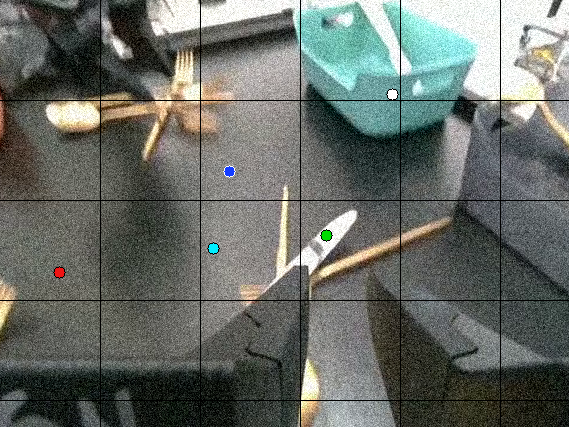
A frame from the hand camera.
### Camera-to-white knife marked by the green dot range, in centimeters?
About 29.1 cm

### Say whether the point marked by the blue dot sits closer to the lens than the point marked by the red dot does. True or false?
False

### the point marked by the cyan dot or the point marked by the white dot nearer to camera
The point marked by the cyan dot

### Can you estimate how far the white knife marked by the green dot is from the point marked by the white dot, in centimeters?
About 17.1 cm

